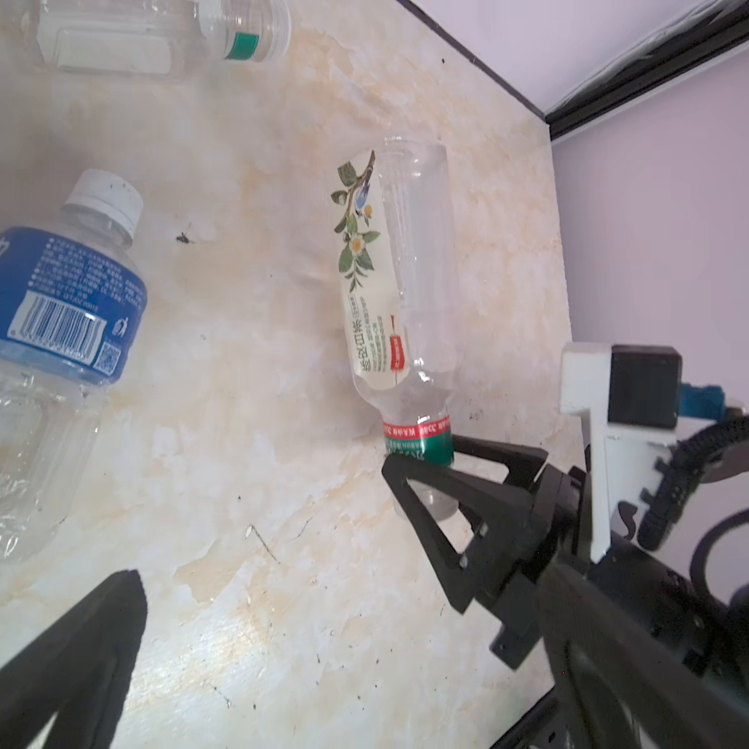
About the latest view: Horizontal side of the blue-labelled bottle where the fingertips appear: right
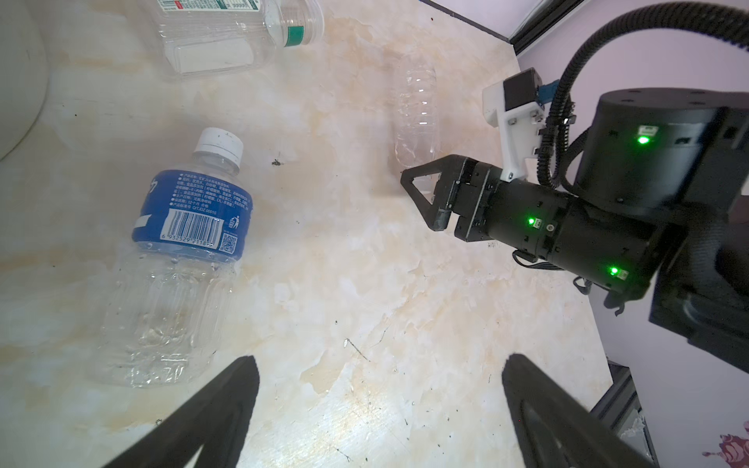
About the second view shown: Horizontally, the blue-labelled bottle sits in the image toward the left.
